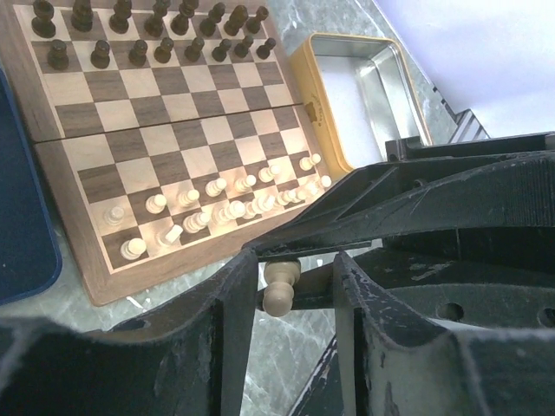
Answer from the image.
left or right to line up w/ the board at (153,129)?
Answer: left
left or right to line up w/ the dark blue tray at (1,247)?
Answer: left
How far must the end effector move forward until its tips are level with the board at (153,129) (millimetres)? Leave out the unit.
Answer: 205
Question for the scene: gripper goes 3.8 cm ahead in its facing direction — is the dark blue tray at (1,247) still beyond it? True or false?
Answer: True
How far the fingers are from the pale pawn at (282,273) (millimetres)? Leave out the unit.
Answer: 9
